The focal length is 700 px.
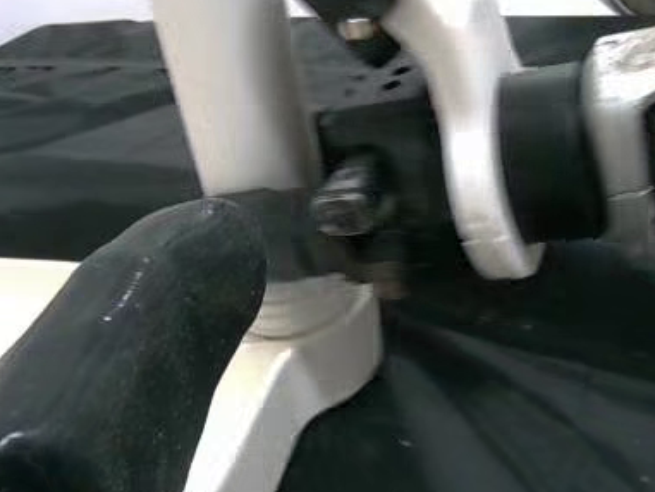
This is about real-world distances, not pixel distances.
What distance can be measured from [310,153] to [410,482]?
4.07 inches

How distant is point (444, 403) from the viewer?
233mm

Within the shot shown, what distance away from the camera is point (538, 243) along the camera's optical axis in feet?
0.614

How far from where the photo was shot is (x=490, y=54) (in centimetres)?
16.4

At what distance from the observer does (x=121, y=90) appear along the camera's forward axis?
40.7 centimetres

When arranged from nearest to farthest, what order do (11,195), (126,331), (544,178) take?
(126,331)
(544,178)
(11,195)

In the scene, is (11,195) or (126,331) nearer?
(126,331)

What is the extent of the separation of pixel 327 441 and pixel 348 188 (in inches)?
3.78

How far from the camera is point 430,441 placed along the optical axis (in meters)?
0.223

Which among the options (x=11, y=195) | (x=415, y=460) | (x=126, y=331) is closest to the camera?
(x=126, y=331)

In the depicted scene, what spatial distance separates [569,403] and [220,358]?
16.3 cm

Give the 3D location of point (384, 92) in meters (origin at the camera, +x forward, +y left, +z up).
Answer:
(0.183, -0.015, 0.042)

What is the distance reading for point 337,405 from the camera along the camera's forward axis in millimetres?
239

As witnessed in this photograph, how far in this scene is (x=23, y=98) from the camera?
42.6 cm

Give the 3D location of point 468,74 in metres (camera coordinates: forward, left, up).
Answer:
(0.158, -0.033, 0.040)

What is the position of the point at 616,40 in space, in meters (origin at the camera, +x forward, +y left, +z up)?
(0.166, -0.074, 0.052)

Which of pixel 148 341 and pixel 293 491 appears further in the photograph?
pixel 293 491

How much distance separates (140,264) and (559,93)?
0.120 metres

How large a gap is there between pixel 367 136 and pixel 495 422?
0.104m

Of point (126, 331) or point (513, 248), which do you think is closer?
point (126, 331)

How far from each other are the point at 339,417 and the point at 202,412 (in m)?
0.157

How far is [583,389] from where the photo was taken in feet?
0.732

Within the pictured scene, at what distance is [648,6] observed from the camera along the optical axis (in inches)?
19.29
